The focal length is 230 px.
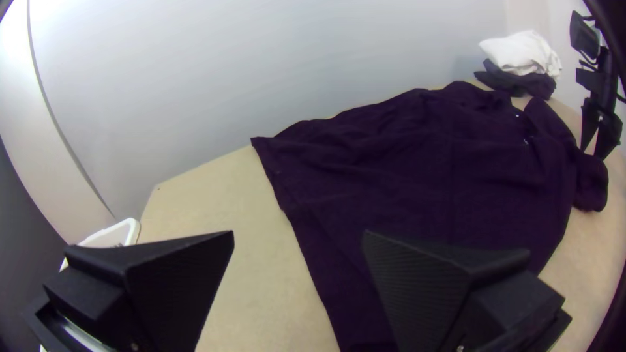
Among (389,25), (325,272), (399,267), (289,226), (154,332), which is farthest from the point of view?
(389,25)

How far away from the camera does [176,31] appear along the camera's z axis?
41.5 centimetres

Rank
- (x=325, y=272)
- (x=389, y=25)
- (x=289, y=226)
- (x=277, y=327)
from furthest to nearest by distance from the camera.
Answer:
(x=389, y=25) > (x=289, y=226) > (x=325, y=272) > (x=277, y=327)

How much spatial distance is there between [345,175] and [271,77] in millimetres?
374

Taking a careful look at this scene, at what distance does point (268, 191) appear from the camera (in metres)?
0.34

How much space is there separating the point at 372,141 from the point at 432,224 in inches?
5.92

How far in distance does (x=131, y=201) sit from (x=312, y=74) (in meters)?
0.73

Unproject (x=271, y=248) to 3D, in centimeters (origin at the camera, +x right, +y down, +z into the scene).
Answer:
(-3.0, 8.0, 25.5)

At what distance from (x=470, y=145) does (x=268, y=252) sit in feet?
1.02

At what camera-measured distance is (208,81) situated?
50.9 centimetres

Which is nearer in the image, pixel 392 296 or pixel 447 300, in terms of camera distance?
pixel 447 300

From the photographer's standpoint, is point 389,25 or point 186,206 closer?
point 186,206

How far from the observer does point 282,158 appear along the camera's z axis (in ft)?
1.27

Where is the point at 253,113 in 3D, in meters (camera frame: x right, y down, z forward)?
(-0.118, -0.182, 0.582)

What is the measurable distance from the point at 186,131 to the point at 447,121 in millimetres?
621

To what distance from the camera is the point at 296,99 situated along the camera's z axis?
22.99 inches

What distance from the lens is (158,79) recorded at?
47.0cm

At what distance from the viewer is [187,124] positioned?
0.56 meters

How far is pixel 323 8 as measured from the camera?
0.45 meters

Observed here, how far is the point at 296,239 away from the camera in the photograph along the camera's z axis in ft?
0.84

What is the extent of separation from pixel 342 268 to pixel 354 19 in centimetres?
60.0

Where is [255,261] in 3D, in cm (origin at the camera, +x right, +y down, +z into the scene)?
(-4.7, 9.4, 24.5)

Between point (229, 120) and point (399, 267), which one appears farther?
point (229, 120)
